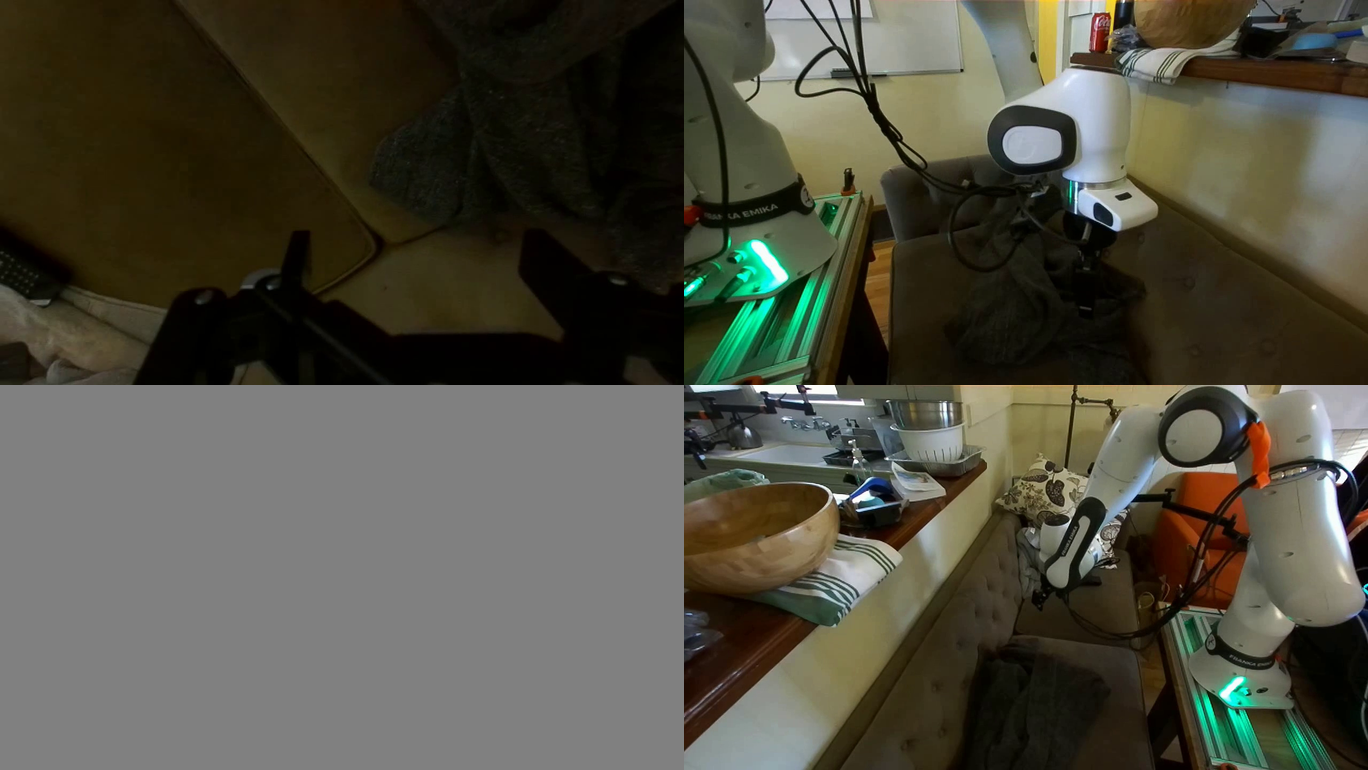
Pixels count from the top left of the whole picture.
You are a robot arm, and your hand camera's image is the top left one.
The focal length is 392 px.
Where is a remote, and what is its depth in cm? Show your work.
Pixel: (24, 278)
Edges: (14, 290), (38, 247)
Size in pixels = sqrt((38 - 14)^2 + (290 - 247)^2) = 49 px
Real size: about 5.8 cm
Depth = focal length * real size / size in pixels = 392 * 5.8 / 49 = 46.4 cm
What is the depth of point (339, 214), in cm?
50.9
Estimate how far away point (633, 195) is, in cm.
33.3
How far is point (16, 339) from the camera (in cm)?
53.1
